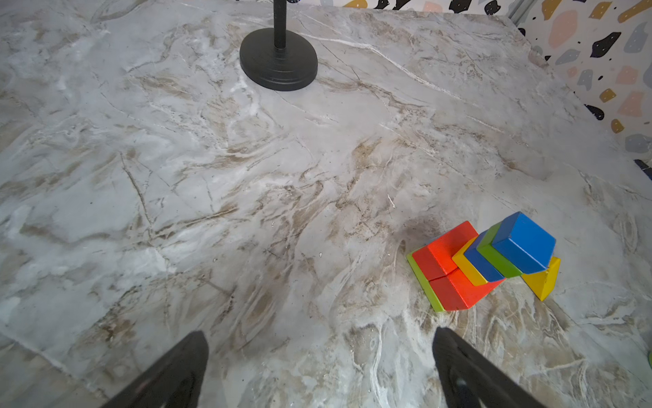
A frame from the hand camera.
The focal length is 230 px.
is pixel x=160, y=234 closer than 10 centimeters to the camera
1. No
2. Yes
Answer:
1.
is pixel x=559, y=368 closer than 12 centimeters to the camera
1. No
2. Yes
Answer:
1.
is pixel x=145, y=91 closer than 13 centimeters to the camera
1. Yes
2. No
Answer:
2.
